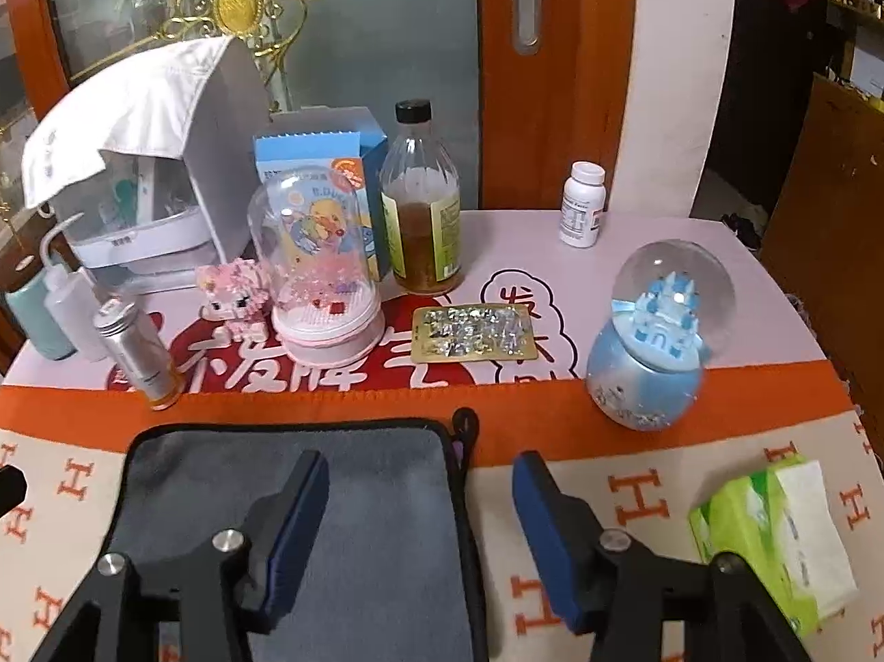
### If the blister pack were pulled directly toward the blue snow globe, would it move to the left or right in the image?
right

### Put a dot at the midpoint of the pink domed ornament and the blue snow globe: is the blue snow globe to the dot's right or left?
right

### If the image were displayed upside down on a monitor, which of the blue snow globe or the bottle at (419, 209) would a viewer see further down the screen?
the bottle

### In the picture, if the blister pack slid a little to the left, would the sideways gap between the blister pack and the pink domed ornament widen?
no

